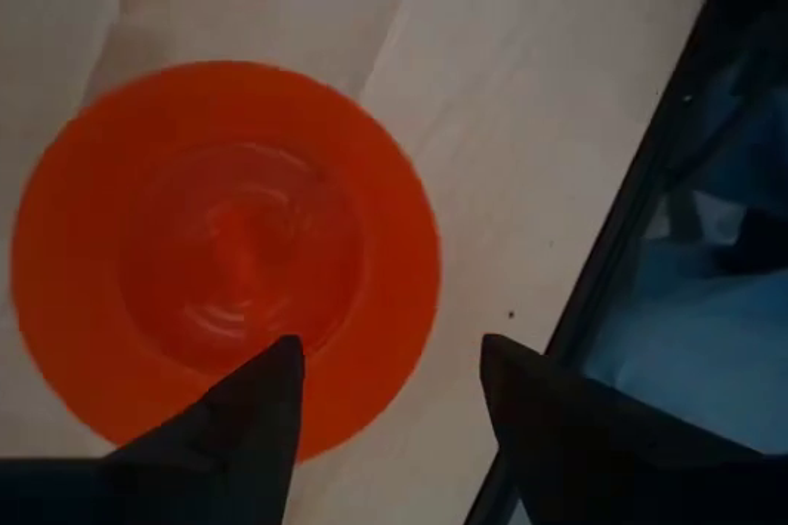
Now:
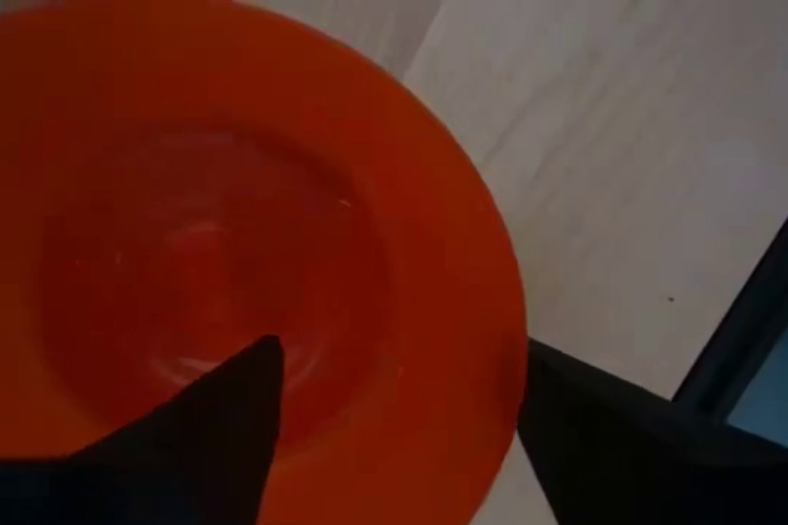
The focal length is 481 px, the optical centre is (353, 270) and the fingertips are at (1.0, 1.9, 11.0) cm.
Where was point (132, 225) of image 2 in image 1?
[186, 209]
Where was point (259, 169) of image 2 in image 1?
[269, 165]
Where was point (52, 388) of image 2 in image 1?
[134, 323]
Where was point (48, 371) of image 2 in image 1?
[131, 311]
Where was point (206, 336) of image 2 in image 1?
[236, 281]
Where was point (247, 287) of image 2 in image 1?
[263, 249]
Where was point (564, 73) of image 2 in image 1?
[464, 92]
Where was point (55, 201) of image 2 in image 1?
[139, 194]
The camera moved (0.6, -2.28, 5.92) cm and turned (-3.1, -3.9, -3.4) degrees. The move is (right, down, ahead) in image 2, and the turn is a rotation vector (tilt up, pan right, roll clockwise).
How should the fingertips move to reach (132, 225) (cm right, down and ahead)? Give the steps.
Match in image 1: (186, 209)
Lens distortion: small
With the camera's turn undone = (186, 209) rotated by (3.1, 3.9, 3.4) degrees = (225, 175)
Parallax in x = 225 - 132 = 93 px
Pixels from centre = 225 - 353 = -128 px
Depth = (focal length * move right - pixels from centre * move ahead) / parallax = (481 * 0.6 - (-128) * 5.92) / 93 = (288.6 - (-757.76)) / 93 = 1046.36 / 93 = 11.3 cm
Right of the camera = (x - centre x) * depth / focal length = (132 - 353) * 11.3 / 481 = -5.2 cm
Down from the camera = (y - centre y) * depth / focal length = (225 - 270) * 11.3 / 481 = -1.1 cm
From the fingertips = (right, down, depth) - fingertips = (-5.2, -1.1, 11.3) - (1.0, 1.9, 11.0) = (-6.2, -3.0, 0.3) cm
If I closed now, would that point be between the fingertips? no
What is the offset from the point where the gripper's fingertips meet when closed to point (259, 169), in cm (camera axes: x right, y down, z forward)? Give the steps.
Match in image 1: (269, 165)
Lens distortion: small
With the camera's turn undone = (269, 165) rotated by (3.1, 3.9, 3.4) degrees = (309, 135)
Parallax in x = 309 - 259 = 50 px
Pixels from centre = 309 - 353 = -44 px
Depth = (focal length * move right - pixels from centre * move ahead) / parallax = (481 * 0.6 - (-44) * 5.92) / 50 = (288.6 - (-260.48)) / 50 = 549.08 / 50 = 11.0 cm
Right of the camera = (x - centre x) * depth / focal length = (259 - 353) * 11.0 / 481 = -2.1 cm
Down from the camera = (y - centre y) * depth / focal length = (169 - 270) * 11.0 / 481 = -2.3 cm
From the fingertips = (right, down, depth) - fingertips = (-2.1, -2.3, 11.0) - (1.0, 1.9, 11.0) = (-3.1, -4.2, 0.0) cm
If I closed now, would that point be between the fingertips? no
